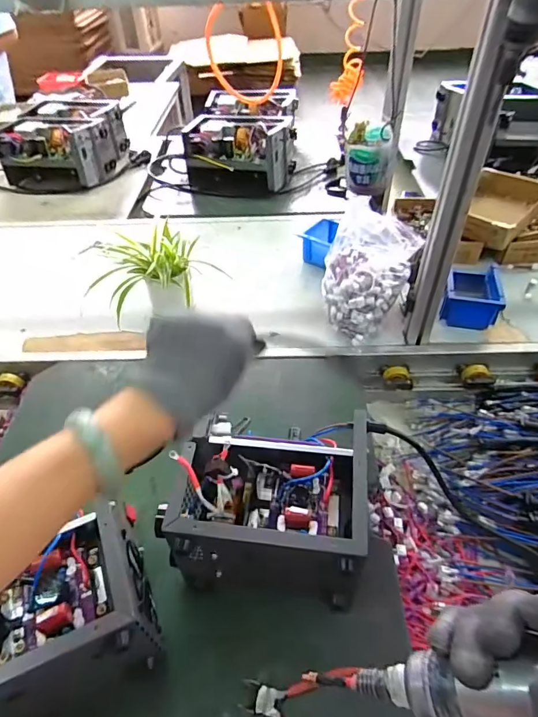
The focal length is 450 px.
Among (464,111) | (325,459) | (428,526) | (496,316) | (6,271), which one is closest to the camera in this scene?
(325,459)

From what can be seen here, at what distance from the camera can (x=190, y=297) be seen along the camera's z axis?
0.905m

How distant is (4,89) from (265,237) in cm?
168.9

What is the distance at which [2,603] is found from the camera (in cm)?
44.5

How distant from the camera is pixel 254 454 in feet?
1.707

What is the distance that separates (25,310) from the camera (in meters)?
0.960

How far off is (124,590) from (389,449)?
0.511 m

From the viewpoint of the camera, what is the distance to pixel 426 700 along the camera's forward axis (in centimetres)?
26.5

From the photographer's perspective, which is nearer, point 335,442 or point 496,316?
point 335,442

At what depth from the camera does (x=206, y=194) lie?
1.307 m

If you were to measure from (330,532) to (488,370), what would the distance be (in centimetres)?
52.4

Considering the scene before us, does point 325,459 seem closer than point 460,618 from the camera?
No

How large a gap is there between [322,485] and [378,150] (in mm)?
413

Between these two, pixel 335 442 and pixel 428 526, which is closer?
pixel 335 442

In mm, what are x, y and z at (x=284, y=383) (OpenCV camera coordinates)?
(28, 45, 798)

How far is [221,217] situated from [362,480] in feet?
3.115

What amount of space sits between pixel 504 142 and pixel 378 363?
0.911 meters

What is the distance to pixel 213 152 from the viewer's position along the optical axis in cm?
126.8

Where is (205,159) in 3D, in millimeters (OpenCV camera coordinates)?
(-180, -562, 1267)

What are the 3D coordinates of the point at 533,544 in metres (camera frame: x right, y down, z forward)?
(0.375, 0.263, 0.634)

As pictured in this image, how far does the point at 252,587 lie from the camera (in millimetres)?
545

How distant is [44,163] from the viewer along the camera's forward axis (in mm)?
1378

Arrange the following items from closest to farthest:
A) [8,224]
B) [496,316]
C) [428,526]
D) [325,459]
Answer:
[325,459], [428,526], [496,316], [8,224]
